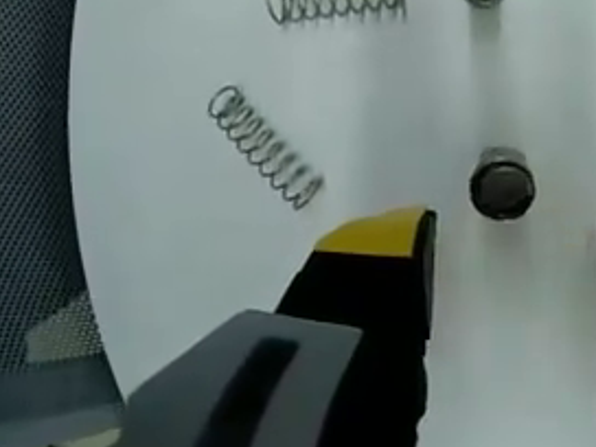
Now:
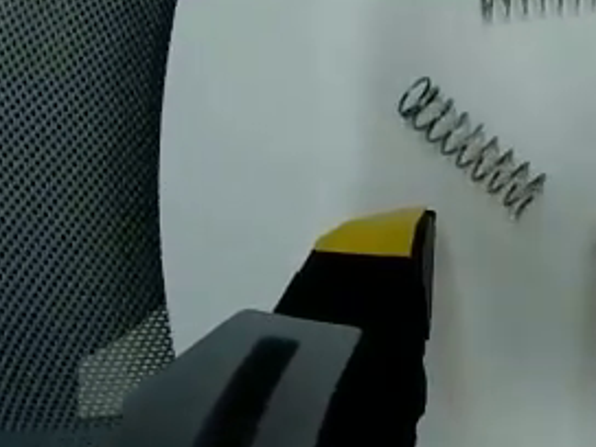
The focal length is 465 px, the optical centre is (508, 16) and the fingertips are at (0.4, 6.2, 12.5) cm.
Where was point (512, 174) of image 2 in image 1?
[294, 173]
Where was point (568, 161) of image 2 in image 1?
[353, 163]
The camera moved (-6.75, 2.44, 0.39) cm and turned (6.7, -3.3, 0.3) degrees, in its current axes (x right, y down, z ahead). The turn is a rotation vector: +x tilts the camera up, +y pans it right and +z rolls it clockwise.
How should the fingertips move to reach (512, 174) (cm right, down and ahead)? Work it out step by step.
In image 1: (294, 173)
Lens distortion: too large to triangulate
Depth by eye ~ 14.2 cm
Right of the camera ~ 0.1 cm
Down from the camera ~ 5.1 cm
Offset = (right, down, depth) - fingertips = (0.1, 5.1, 14.2) - (0.4, 6.2, 12.5) = (-0.3, -1.1, 1.7) cm
Would closing now pinch that exact spot? no
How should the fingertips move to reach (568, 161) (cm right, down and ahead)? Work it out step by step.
In image 1: (353, 163)
Lens distortion: too large to triangulate
Depth by eye ~ 14.3 cm
Right of the camera ~ 1.9 cm
Down from the camera ~ 4.6 cm
Offset = (right, down, depth) - fingertips = (1.9, 4.6, 14.3) - (0.4, 6.2, 12.5) = (1.5, -1.6, 1.8) cm
Would closing now pinch that exact spot? no
